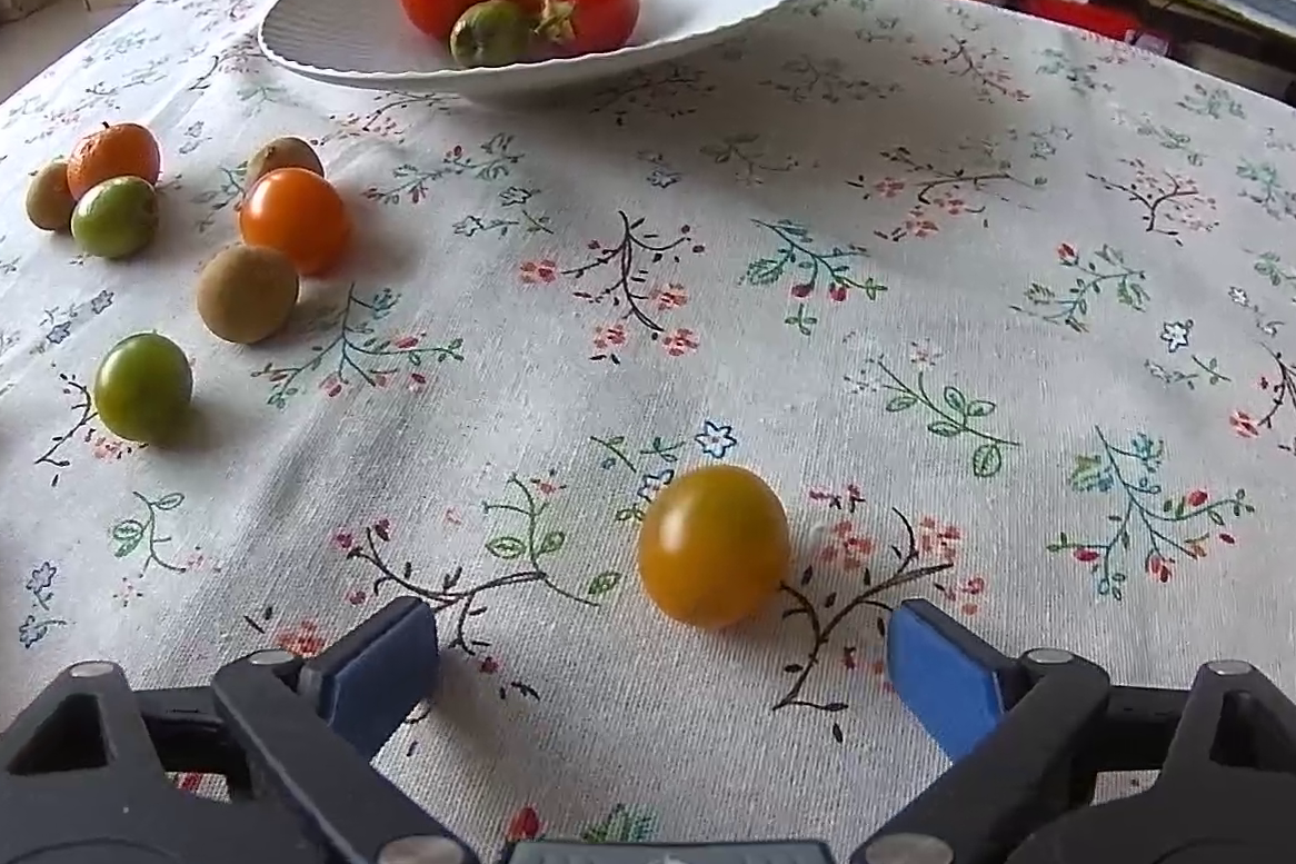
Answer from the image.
Operator: Which side of the orange fruit at (290, 211) would you tap to send it toward the middle of the picture, left or right?
Robot: left
Operator: If the yellow-orange tomato at (716, 548) tows the orange fruit at (290, 211) behind it, which way is the pair heading in the image, right or left?
Robot: right
Operator: Suppose the yellow-orange tomato at (716, 548) gets packed so it sits right over the green fruit at (142, 387). In the photo, does the yellow-orange tomato at (716, 548) move left or right?
Robot: left
